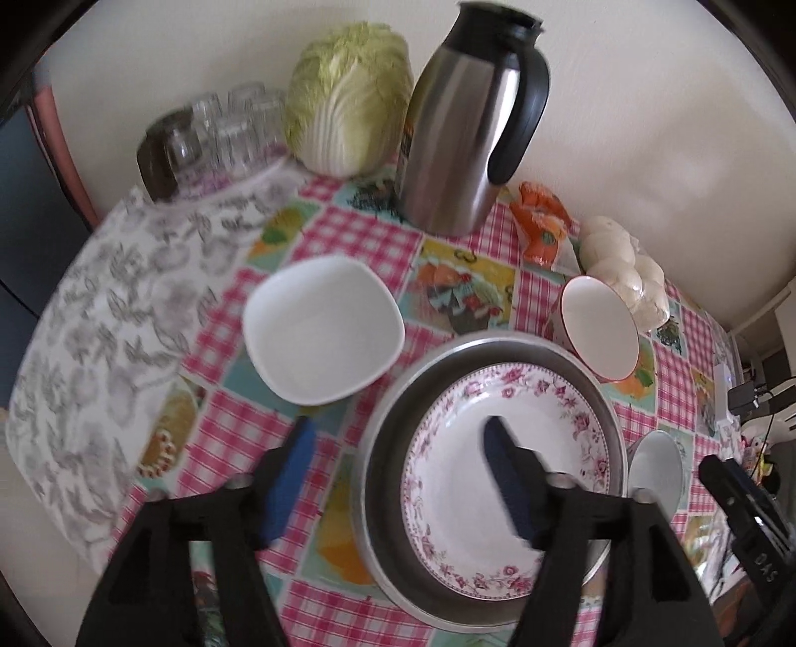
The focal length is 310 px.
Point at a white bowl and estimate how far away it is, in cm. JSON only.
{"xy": [323, 328], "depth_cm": 26.6}
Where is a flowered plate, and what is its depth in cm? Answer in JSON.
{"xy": [457, 485], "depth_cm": 20.6}
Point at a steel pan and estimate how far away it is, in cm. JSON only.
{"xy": [385, 448], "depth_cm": 18.2}
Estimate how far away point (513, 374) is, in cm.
21.9
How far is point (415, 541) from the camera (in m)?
0.16
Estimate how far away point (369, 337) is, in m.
0.25
